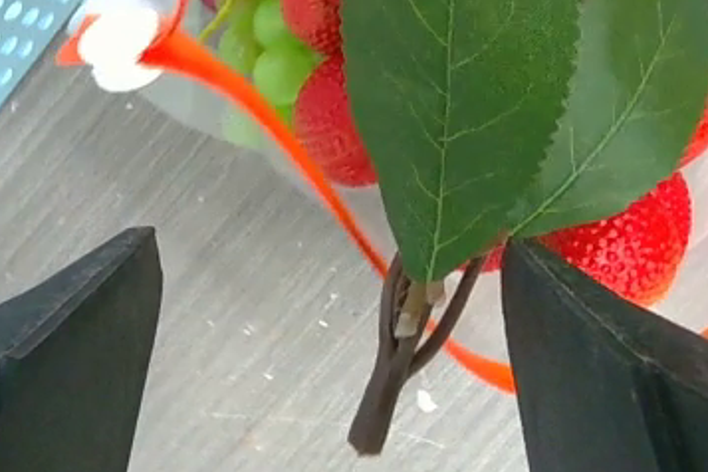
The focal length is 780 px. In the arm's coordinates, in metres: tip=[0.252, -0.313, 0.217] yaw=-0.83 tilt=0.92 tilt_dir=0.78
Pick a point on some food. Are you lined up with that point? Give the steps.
Food: pixel (324, 116)
Going straight down, the gripper lands at: (355, 216)
Error right in the image ≈ -0.003 m
Error up in the image ≈ 0.030 m
Image right, in the arm's axes = (cos(yaw), sin(yaw)) = (cos(-0.83), sin(-0.83)) = (0.675, -0.738)
Image up, in the arm's axes = (-sin(yaw), cos(yaw)) = (0.738, 0.675)
Move = error right × image right + error up × image up = -0.003 × (0.675, -0.738) + 0.030 × (0.738, 0.675) = (0.020, 0.022) m
Target = tip + move = (0.252, -0.313) + (0.020, 0.022) = (0.272, -0.291) m
Length of the move = √(0.020² + 0.022²) = 0.030 m
Lined up (within 0.02 m)? 0.030 ≥ 0.02, so no
